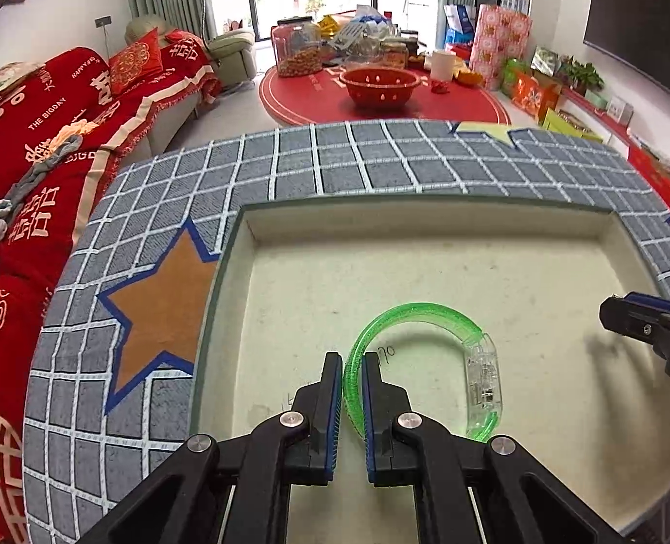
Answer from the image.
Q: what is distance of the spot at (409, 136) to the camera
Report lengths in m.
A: About 0.288 m.
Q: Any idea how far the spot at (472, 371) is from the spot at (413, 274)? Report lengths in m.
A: 0.068 m or so.
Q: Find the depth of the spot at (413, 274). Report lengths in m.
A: I'd say 0.175 m.
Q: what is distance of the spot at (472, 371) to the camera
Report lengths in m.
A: It's 0.129 m away.
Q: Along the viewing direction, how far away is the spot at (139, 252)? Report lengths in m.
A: Estimated at 0.212 m.
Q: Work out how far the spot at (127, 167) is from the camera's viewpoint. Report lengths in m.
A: About 0.307 m from the camera.
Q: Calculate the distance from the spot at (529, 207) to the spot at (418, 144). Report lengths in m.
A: They're about 0.144 m apart.
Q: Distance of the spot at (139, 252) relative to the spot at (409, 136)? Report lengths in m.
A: Roughly 0.281 m in a straight line.
